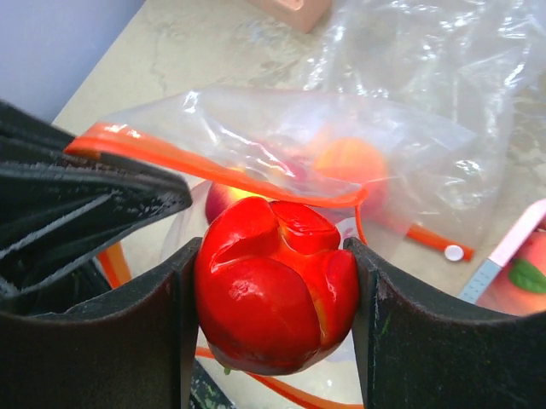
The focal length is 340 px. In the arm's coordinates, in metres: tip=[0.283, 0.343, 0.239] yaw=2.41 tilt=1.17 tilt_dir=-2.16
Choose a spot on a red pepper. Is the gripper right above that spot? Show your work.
Red pepper: at (277, 285)
Where the gripper would land: (276, 244)
Offset right in the image ≈ 0.015 m
Offset up in the image ≈ -0.020 m
Image right, in the arm's axes = (cos(yaw), sin(yaw)) = (cos(2.41), sin(2.41)) = (-0.744, 0.668)
Image up, in the arm's axes = (-sin(yaw), cos(yaw)) = (-0.668, -0.744)
Move = offset right × image right + offset up × image up = 0.015 × (-0.744, 0.668) + (-0.020) × (-0.668, -0.744) = (0.002, 0.025) m
New position = tip + move = (0.283, 0.343) + (0.002, 0.025) = (0.285, 0.368) m
Length of the move = √(0.002² + 0.025²) = 0.025 m
Lined up (within 0.02 m)? 0.025 ≥ 0.02, so no
